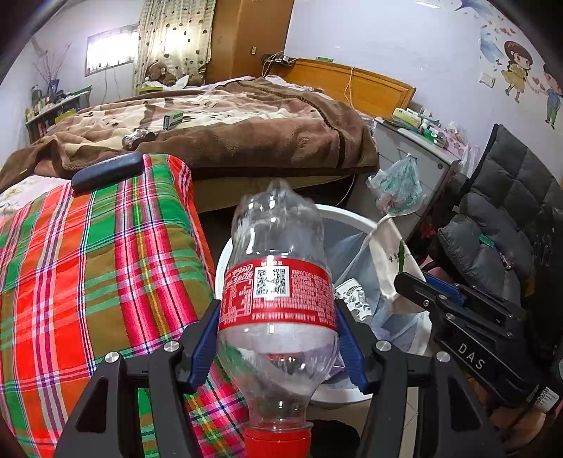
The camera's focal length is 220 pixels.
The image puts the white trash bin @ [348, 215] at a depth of 287 mm.
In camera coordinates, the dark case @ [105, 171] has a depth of 261 mm.
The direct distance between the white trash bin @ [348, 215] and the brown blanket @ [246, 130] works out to 500 mm.
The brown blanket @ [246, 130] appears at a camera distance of 609 mm.
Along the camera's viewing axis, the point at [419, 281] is 140 mm out.
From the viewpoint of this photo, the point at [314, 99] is 927 mm away.
